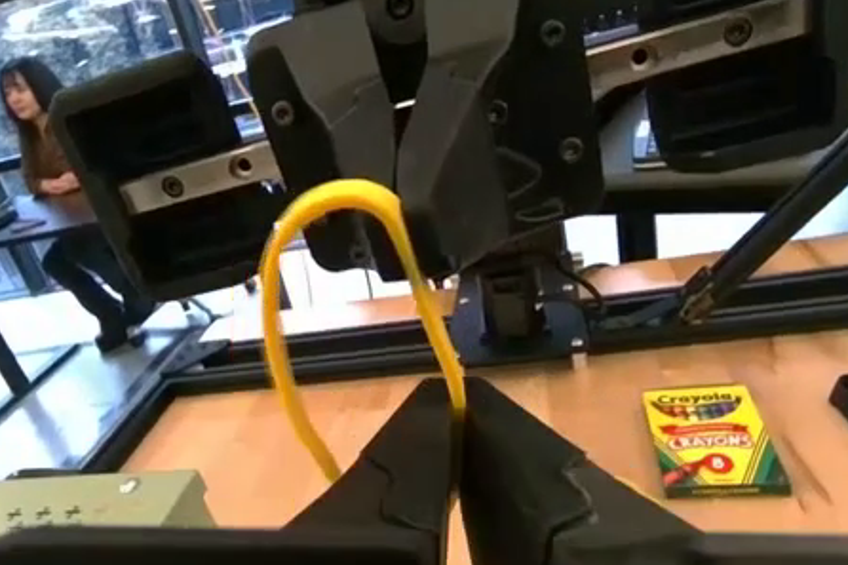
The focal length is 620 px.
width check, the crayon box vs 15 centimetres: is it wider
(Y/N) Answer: N
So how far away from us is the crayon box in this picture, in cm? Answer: 39.6
